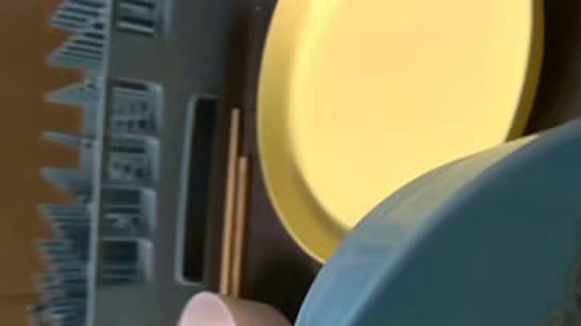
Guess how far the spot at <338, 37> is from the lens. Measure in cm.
28.5 cm.
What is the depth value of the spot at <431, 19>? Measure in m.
0.229 m.
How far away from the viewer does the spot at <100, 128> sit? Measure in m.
0.374 m.
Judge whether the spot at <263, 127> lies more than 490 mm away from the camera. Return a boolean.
False
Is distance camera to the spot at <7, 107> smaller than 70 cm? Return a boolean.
False
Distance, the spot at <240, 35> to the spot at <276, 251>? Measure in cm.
16.8 cm.
